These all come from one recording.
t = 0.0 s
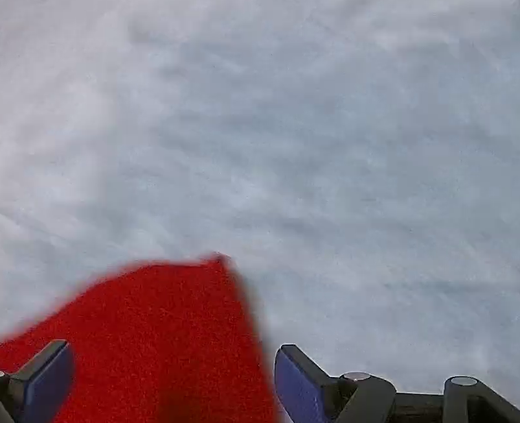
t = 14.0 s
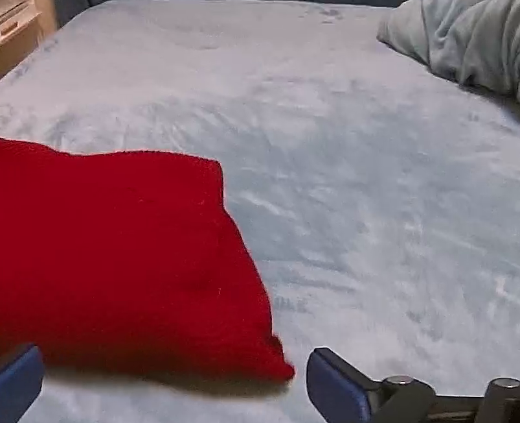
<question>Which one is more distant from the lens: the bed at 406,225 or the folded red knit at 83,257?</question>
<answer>The bed.</answer>
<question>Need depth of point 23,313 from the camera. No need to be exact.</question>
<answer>0.30 metres.</answer>
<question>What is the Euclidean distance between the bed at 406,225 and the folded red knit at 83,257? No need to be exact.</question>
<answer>0.34 metres.</answer>
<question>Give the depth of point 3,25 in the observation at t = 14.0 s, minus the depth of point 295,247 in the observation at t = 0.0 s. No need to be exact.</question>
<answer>0.85 metres.</answer>
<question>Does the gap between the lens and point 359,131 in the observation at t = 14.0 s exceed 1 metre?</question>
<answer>No.</answer>
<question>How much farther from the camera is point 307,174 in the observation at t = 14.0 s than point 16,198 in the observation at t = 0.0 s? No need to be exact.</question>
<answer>0.14 metres.</answer>
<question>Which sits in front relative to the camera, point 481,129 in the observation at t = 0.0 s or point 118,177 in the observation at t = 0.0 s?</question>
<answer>Point 481,129 in the observation at t = 0.0 s.</answer>
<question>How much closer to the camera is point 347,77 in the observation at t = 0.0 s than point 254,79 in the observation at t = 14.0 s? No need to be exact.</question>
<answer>0.50 metres.</answer>
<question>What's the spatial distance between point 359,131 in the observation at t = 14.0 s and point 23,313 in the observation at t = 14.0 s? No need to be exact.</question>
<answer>0.53 metres.</answer>
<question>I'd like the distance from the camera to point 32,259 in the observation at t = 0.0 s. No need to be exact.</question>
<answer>0.39 metres.</answer>
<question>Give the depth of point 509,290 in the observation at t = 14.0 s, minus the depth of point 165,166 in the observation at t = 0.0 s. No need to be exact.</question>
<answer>0.06 metres.</answer>
